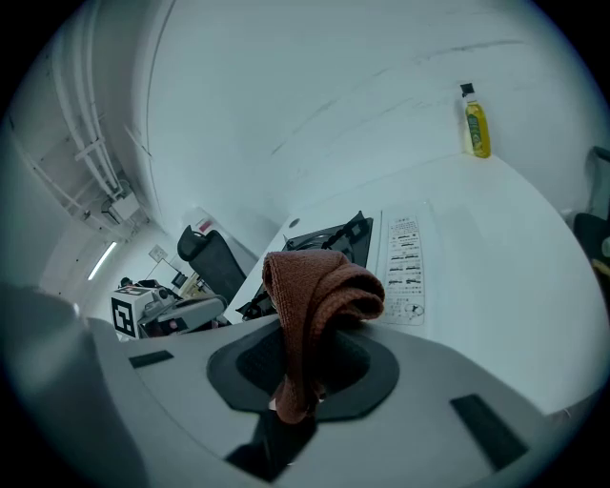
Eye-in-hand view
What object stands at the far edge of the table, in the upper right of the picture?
Bottle

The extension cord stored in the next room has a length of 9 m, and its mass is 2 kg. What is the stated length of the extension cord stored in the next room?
9 m

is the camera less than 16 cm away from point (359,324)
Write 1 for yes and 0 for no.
1

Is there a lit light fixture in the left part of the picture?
Yes, a lit light fixture is visible in the left part of the picture.

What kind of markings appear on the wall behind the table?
Dark diagonal streaks

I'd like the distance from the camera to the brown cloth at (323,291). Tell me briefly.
Close to 8.5 cm.

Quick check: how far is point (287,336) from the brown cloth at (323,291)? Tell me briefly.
They're about 3.6 cm apart.

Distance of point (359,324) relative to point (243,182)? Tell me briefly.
Around 90.3 cm, point to point.

